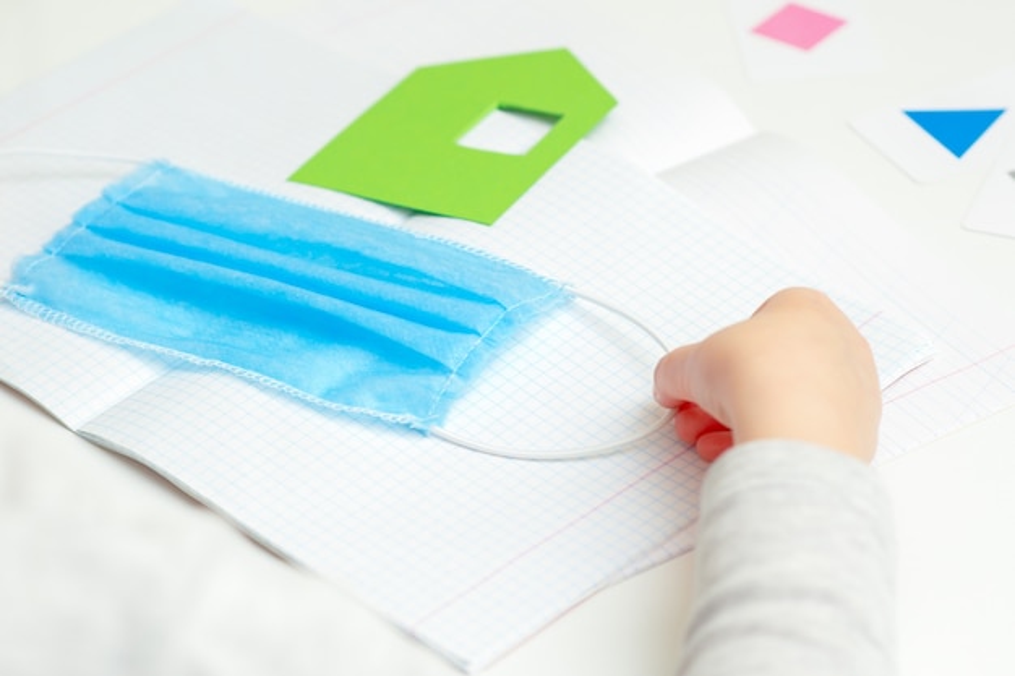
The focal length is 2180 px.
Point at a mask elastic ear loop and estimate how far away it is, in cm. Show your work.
Position in the image: (576, 449)
Endpoints: (469, 449), (667, 349)
Size in the image = sqrt((667 - 469)^2 + (449 - 349)^2) = 222 px
True size ≈ 6.6 cm
Distance = focal length * true size / size in the image = 2180 * 6.6 / 222 = 64.8 cm
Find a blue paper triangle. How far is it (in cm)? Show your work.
Position in the image: (955, 127)
Endpoints: (910, 119), (993, 124)
Size in the image = sqrt((993 - 910)^2 + (124 - 119)^2) = 83 px
True size ≈ 2.9 cm
Distance = focal length * true size / size in the image = 2180 * 2.9 / 83 = 76.2 cm
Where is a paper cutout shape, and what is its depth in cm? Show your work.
Position in the image: (436, 127)
Endpoints: (291, 179), (605, 91)
Size in the image = sqrt((605 - 291)^2 + (179 - 91)^2) = 326 px
True size ≈ 11.6 cm
Distance = focal length * true size / size in the image = 2180 * 11.6 / 326 = 77.6 cm
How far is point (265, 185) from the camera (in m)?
0.758
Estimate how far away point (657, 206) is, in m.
0.724
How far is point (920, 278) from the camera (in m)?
0.706
